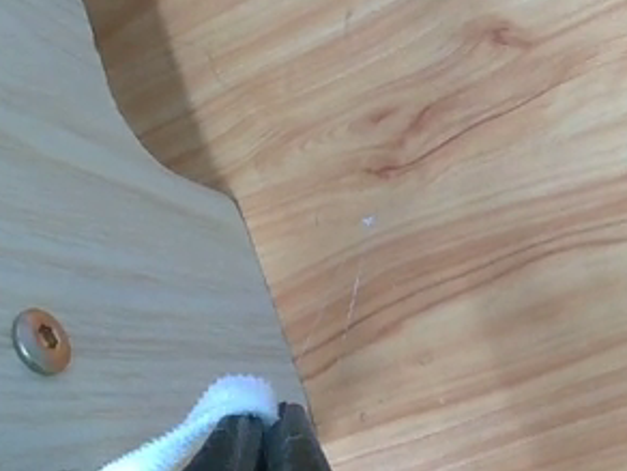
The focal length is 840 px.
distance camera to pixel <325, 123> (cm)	23.8
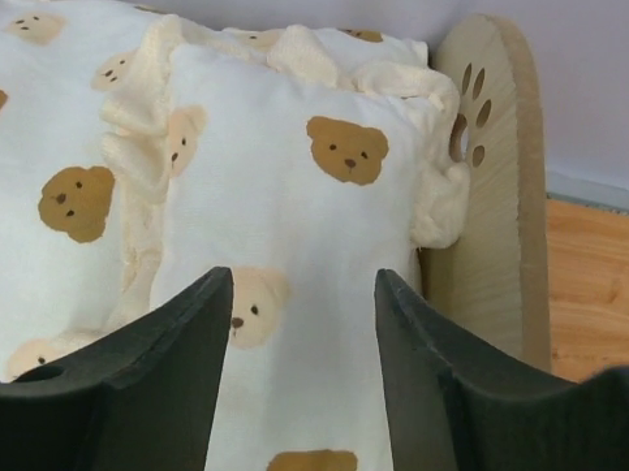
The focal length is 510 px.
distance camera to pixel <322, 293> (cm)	21.6
